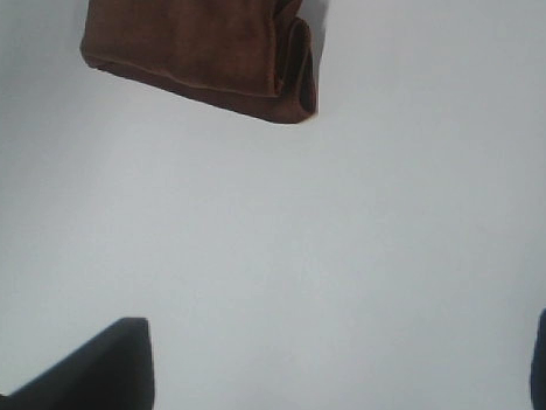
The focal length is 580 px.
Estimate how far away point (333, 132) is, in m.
0.421
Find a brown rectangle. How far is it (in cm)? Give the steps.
Pixel: (200, 32)
Edge pixels: (87, 17), (311, 43)
Apparent size = sqrt((311 - 87)**2 + (43 - 17)**2) = 226 px
Actual size ~ 16.4 cm
Distance = focal length * actual size / apparent size = 580 * 16.4 / 226 = 42.1 cm
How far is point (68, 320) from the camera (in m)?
0.464
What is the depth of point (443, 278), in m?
0.398
